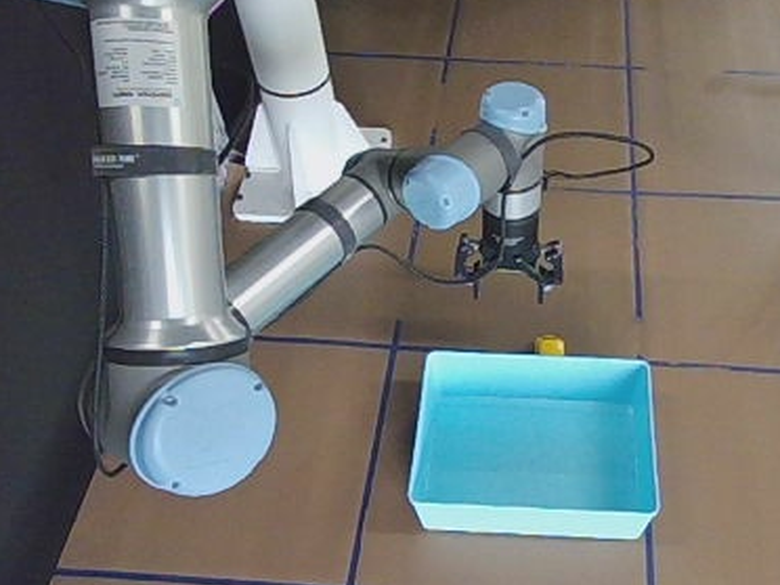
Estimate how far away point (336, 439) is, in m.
1.156
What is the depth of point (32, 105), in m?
1.029
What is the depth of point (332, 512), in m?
1.088
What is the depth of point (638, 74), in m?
1.689
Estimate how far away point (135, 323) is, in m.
0.628
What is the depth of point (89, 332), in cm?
126.4
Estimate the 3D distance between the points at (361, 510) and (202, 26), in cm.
67.3
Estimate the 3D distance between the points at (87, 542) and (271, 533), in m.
0.251
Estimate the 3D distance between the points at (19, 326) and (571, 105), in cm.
110.1
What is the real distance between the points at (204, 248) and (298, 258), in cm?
21.7
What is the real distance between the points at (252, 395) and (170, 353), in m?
0.073
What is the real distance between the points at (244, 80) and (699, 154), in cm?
85.8
